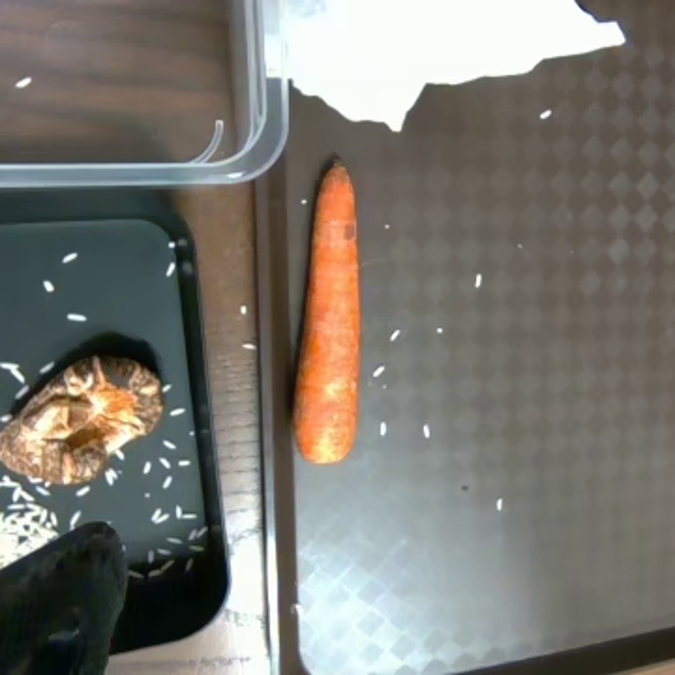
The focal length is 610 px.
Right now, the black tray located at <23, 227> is 23.7 centimetres from the gripper tips.
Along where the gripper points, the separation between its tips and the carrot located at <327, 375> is 16.9 centimetres.
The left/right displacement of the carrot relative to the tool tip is 4.0 centimetres left.
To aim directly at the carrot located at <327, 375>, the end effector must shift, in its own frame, down.
